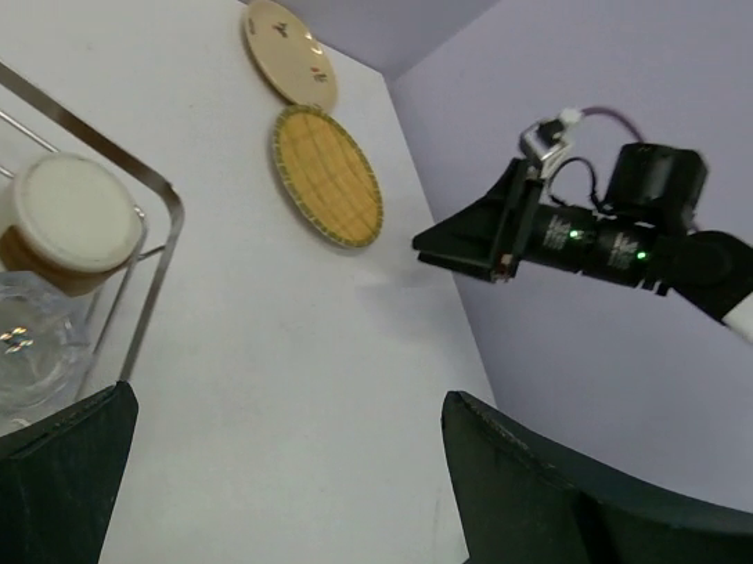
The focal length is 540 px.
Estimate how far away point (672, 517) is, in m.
0.064
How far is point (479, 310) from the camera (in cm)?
84.3
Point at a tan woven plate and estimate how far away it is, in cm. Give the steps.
Position in the image: (327, 173)
Endpoints: (284, 111), (371, 241)
Apparent size = √((371 - 284)² + (241 - 111)²) = 156 px
True size ≈ 17.6 cm
Depth = focal length · true size / apparent size = 540 · 17.6 / 156 = 60.9 cm
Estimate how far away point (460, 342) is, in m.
0.766
